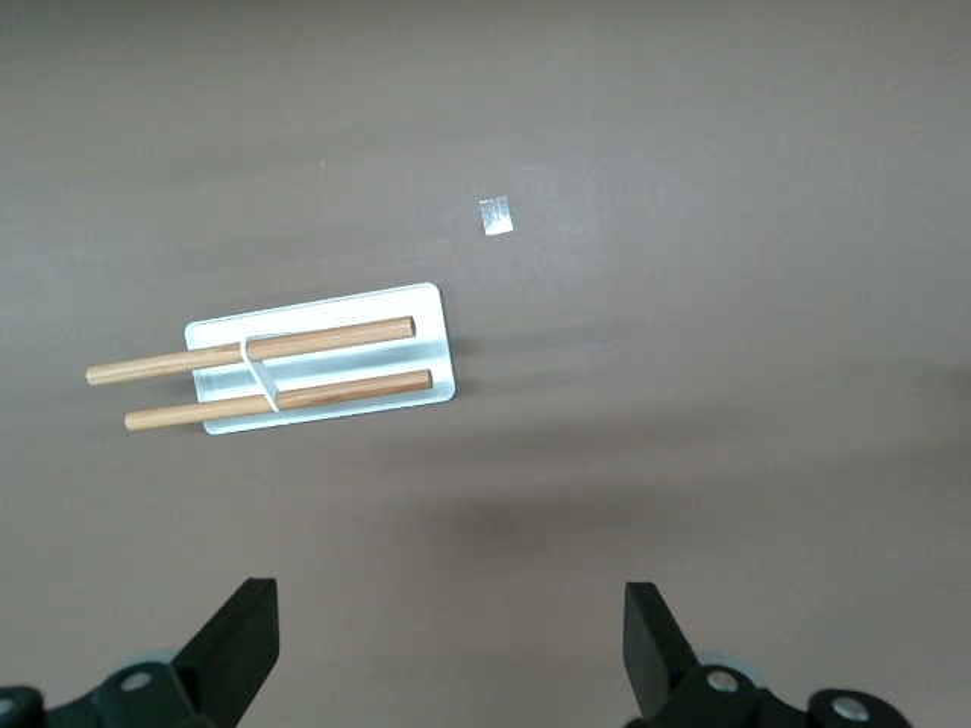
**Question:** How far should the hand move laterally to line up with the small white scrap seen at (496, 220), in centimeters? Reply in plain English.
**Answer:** For the fingers to line up with the small white scrap seen at (496, 220), the hand should shift 1.5 centimeters to the right.

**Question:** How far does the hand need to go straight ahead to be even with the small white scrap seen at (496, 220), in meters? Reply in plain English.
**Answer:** In the pointing direction, the distance still to close between the jaws and the small white scrap seen at (496, 220) is 0.361 meters.

